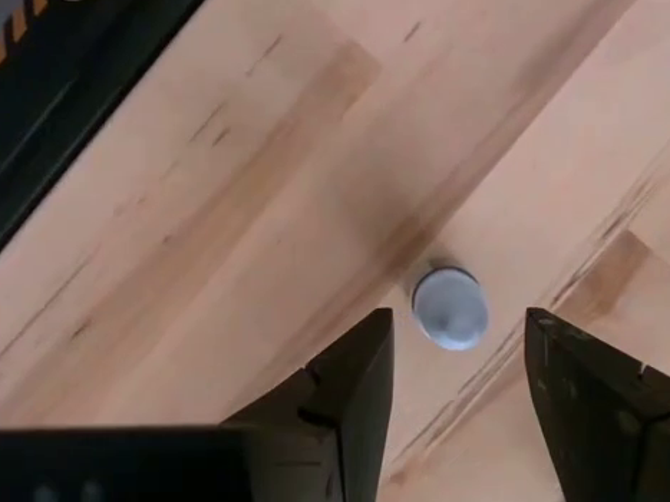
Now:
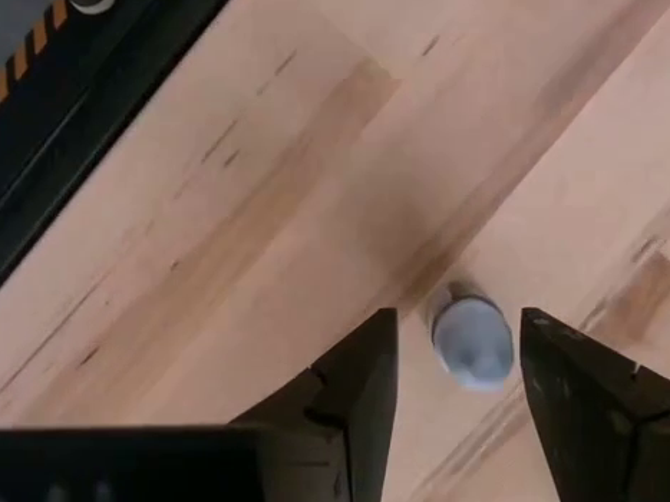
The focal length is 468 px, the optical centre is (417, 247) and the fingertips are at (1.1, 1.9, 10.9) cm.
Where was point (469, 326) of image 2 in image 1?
[446, 294]
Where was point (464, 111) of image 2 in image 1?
[444, 94]
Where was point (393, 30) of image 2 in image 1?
[376, 16]
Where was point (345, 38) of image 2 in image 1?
[329, 21]
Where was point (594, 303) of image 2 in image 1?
[567, 277]
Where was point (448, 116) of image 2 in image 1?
[429, 99]
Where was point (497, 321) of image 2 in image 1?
[473, 290]
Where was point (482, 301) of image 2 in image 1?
[459, 272]
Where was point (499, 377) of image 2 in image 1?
[474, 339]
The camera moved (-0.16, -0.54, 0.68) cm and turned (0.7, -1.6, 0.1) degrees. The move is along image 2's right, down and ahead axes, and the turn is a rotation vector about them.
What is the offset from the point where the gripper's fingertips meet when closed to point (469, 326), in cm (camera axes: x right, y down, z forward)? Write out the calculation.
Match in image 1: (446, 294)
Lens distortion: small
Without the rotation = (446, 294) rotated by (-0.7, 1.6, -0.1) degrees = (459, 300)
Parallax in y = 300 - 326 = -26 px
Pixels from centre = 300 - 247 = 53 px
Depth = (focal length * move down - pixels from centre * move ahead) / parallax = (468 * (-0.54) - 53 * 0.68) / (-26) = (-252.72 - 36.04) / (-26) = -288.76 / (-26) = 11.1 cm
Right of the camera = (x - centre x) * depth / focal length = (469 - 417) * 11.1 / 468 = 1.2 cm
Down from the camera = (y - centre y) * depth / focal length = (326 - 247) * 11.1 / 468 = 1.9 cm
Offset = (right, down, depth) - fingertips = (1.2, 1.9, 11.1) - (1.1, 1.9, 10.9) = (0.1, 0.0, 0.2) cm
Would closing now pinch that exact spot? yes
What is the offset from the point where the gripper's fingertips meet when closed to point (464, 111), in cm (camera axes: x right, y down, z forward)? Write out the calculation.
Match in image 1: (444, 94)
Lens distortion: small
Without the rotation = (444, 94) rotated by (-0.7, 1.6, -0.1) degrees = (457, 100)
Parallax in y = 100 - 111 = -11 px
Pixels from centre = 100 - 247 = -147 px
Depth = (focal length * move down - pixels from centre * move ahead) / parallax = (468 * (-0.54) - (-147) * 0.68) / (-11) = (-252.72 - (-99.96)) / (-11) = -152.76 / (-11) = 13.9 cm
Right of the camera = (x - centre x) * depth / focal length = (464 - 417) * 13.9 / 468 = 1.4 cm
Down from the camera = (y - centre y) * depth / focal length = (111 - 247) * 13.9 / 468 = -4.0 cm
Offset = (right, down, depth) - fingertips = (1.4, -4.0, 13.9) - (1.1, 1.9, 10.9) = (0.3, -5.9, 3.0) cm
Would closing now pinch that exact spot? no
